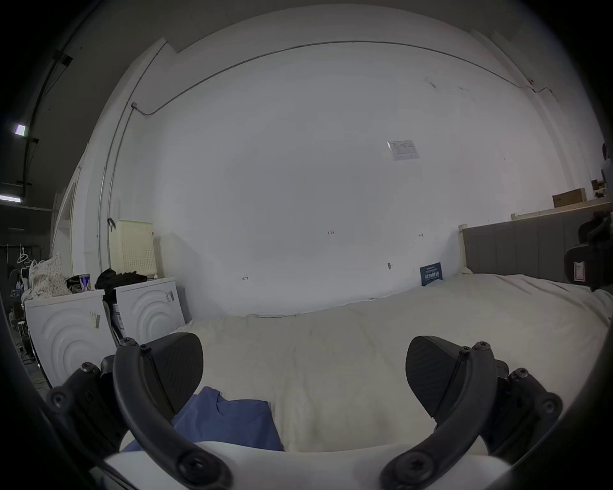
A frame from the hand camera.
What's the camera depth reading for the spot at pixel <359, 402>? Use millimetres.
292
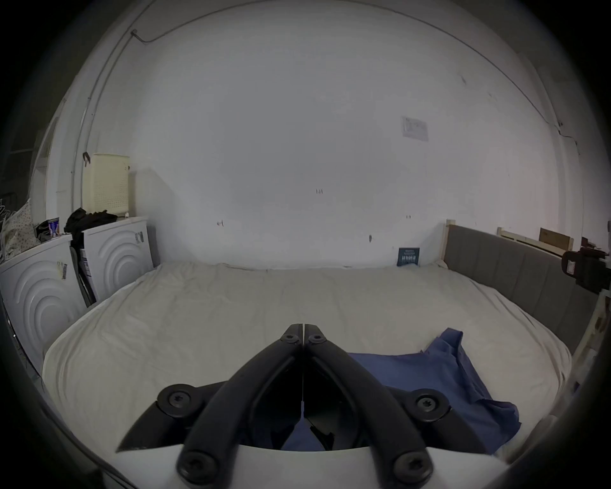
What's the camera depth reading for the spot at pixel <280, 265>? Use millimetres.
1154
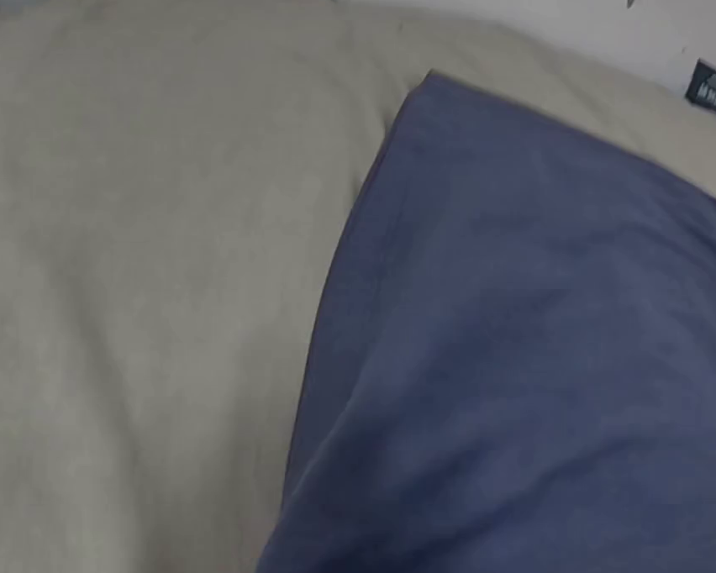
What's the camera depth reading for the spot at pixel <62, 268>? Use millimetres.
202
